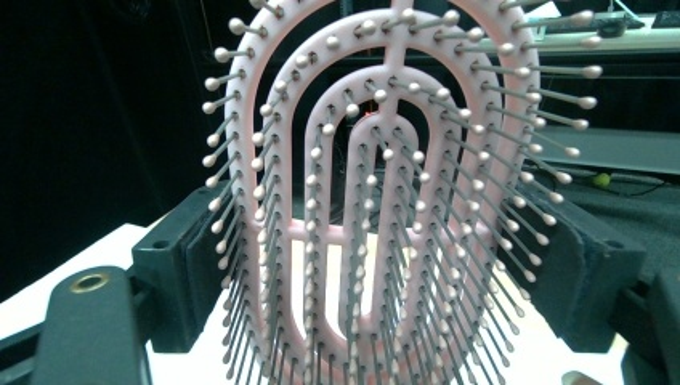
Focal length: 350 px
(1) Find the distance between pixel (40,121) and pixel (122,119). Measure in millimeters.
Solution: Roughly 227 mm.
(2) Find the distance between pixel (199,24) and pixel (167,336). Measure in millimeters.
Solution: Roughly 1316 mm.
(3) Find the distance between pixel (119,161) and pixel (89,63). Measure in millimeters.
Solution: Roughly 295 mm.
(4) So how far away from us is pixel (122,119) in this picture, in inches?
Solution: Roughly 43.4 in.
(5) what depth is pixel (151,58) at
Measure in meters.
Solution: Roughly 1.141 m.
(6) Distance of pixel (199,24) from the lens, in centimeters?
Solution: Roughly 116.5 cm.
